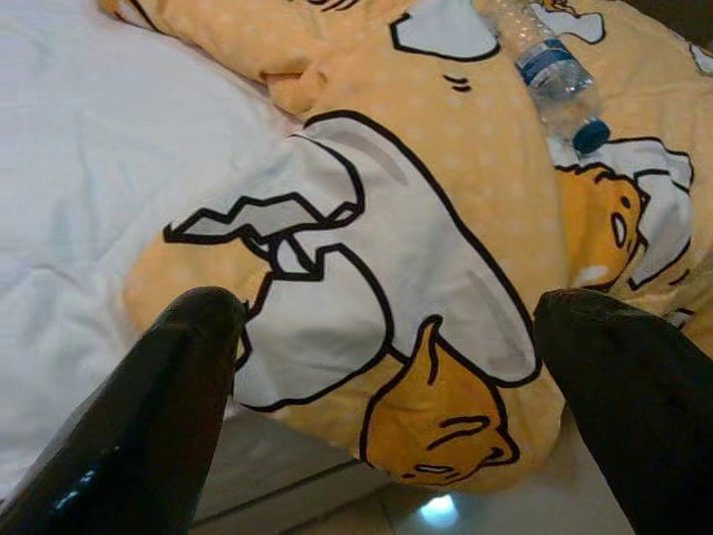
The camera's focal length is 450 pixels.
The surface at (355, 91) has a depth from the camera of 32.3cm.
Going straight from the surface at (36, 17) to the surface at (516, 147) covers 43.9cm.
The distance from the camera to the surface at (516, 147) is 32.8cm.
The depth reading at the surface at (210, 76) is 39.5cm.
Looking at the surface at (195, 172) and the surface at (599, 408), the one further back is the surface at (195, 172).
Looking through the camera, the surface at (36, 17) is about 41.1cm away.
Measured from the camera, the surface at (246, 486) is 43.1cm away.
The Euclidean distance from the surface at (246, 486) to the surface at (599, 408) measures 42.4cm.
